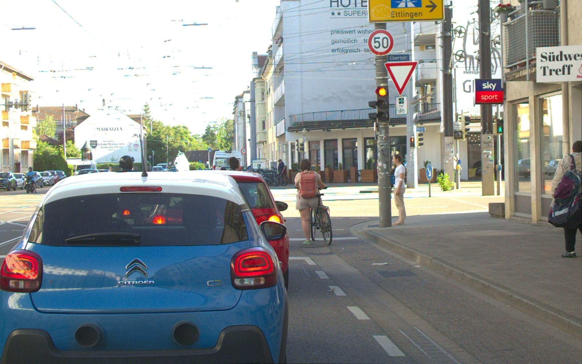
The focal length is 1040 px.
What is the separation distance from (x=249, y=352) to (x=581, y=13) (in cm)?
1466

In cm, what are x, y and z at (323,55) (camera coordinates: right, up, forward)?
(247, 866, 7389)

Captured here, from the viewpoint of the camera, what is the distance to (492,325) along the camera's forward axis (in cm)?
980

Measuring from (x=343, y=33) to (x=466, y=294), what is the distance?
63.0m

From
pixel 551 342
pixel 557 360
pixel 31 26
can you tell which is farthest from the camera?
pixel 31 26

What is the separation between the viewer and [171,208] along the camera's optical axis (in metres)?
5.80

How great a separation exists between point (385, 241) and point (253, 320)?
14907mm

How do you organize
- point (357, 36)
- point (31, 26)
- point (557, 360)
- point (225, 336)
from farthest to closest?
point (357, 36)
point (31, 26)
point (557, 360)
point (225, 336)

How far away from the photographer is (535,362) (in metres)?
7.97

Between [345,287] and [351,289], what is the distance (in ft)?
1.20

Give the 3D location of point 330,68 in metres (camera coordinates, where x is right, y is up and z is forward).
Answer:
(2.94, 7.74, 73.91)

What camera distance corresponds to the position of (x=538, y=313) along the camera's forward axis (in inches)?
400

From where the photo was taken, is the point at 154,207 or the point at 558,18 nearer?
the point at 154,207

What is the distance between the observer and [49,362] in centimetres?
545

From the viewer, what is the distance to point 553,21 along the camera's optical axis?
19.0 metres

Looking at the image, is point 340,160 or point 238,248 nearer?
point 238,248

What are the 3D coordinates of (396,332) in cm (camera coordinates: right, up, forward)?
(101, -143, 972)

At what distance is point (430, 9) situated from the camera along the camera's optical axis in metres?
23.1

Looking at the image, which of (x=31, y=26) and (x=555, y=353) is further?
(x=31, y=26)

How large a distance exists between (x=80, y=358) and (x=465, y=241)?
1300 cm

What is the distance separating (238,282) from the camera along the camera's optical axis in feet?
18.7

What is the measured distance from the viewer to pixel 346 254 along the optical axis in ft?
60.3

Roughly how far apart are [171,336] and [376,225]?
65.5 feet
